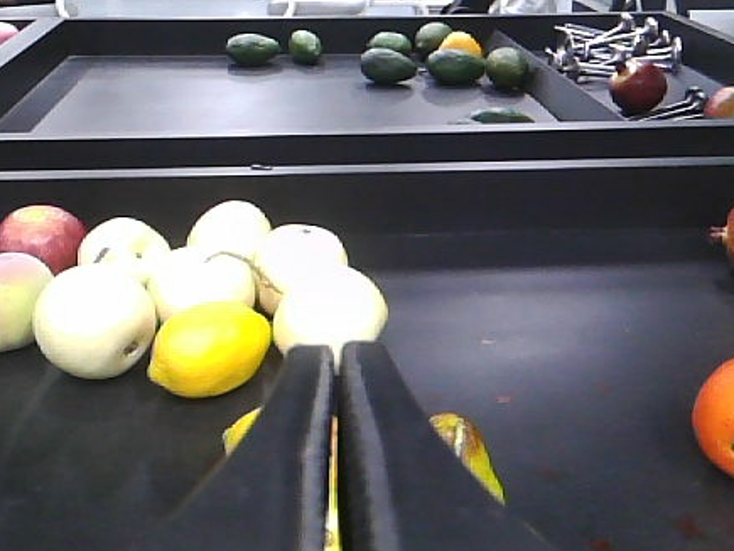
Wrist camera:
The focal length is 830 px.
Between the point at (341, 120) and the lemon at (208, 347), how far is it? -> 0.675 metres
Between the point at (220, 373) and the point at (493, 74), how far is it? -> 0.903 metres
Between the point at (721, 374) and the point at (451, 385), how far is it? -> 0.181 metres
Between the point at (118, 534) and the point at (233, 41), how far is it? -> 1.127 metres
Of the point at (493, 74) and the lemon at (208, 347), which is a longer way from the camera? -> the point at (493, 74)
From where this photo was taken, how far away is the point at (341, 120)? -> 1.191 metres
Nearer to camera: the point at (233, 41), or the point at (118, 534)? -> the point at (118, 534)
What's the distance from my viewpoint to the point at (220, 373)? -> 0.586 metres
